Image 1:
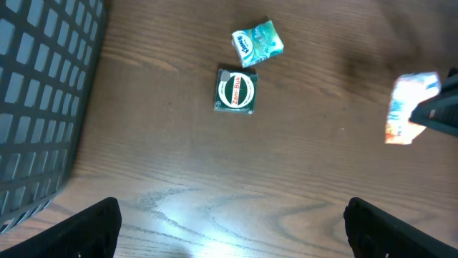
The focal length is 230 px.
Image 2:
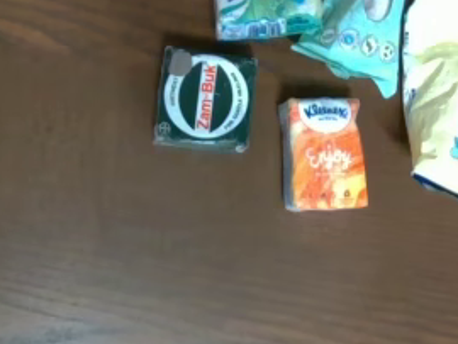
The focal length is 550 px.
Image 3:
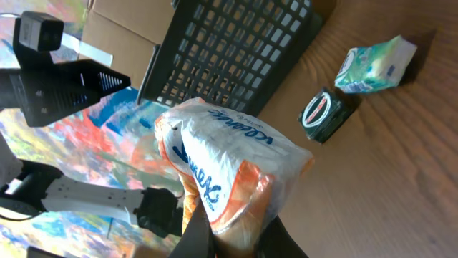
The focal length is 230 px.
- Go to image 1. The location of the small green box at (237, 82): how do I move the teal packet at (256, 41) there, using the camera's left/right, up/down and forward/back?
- left 0.029 m / down 0.062 m / forward 0.004 m
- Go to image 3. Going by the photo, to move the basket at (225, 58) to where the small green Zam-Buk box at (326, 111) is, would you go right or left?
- right
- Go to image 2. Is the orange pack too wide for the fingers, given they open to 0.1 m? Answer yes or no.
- no
